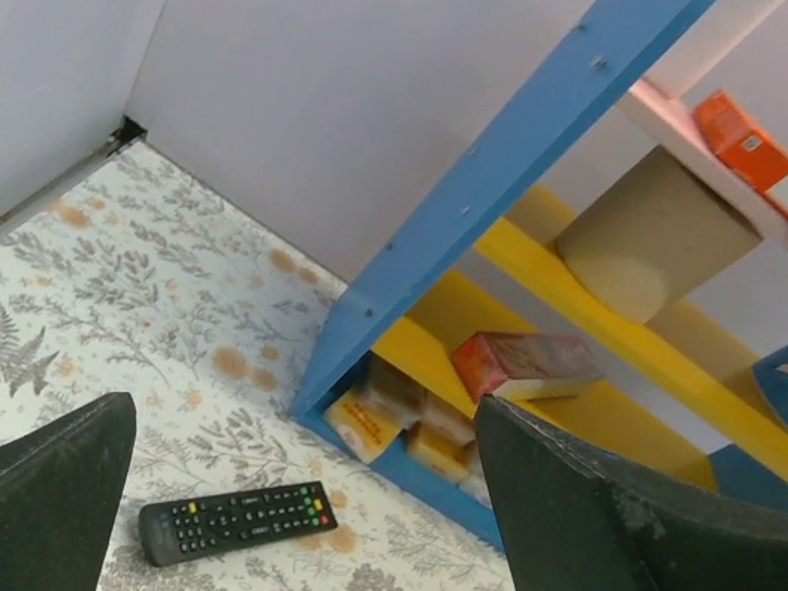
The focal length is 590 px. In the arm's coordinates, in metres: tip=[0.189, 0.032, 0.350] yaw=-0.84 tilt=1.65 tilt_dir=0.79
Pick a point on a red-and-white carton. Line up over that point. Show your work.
Red-and-white carton: at (525, 362)
Where the gripper would land: below the picture
Offset right in the picture ≈ 0.320 m
Offset up in the picture ≈ 0.282 m
Picture right, in the arm's axes = (cos(yaw), sin(yaw)) = (cos(-0.84), sin(-0.84)) = (0.667, -0.745)
Picture up, in the arm's axes = (-sin(yaw), cos(yaw)) = (0.745, 0.667)
Move = offset right · picture right + offset up · picture up = 0.320 · (0.667, -0.745) + 0.282 · (0.745, 0.667) = (0.424, -0.050) m
Target = tip + move = (0.189, 0.032) + (0.424, -0.050) = (0.613, -0.018) m
Length of the move = √(0.424² + (-0.050)²) = 0.427 m
Lined up already (within 0.02 m)? 0.427 ≥ 0.02, so no
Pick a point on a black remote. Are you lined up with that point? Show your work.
Black remote: at (238, 521)
Where the gripper would land: below the picture
Offset right in the picture ≈ 0.123 m
Offset up in the picture ≈ 0.141 m
Picture right, in the arm's axes = (cos(yaw), sin(yaw)) = (cos(-0.84), sin(-0.84)) = (0.667, -0.745)
Picture up, in the arm's axes = (-sin(yaw), cos(yaw)) = (0.745, 0.667)
Move = offset right · picture right + offset up · picture up = 0.123 · (0.667, -0.745) + 0.141 · (0.745, 0.667) = (0.187, 0.002) m
Target = tip + move = (0.189, 0.032) + (0.187, 0.002) = (0.376, 0.034) m
Length of the move = √(0.187² + 0.002²) = 0.187 m
Lined up (within 0.02 m)? 0.187 ≥ 0.02, so no
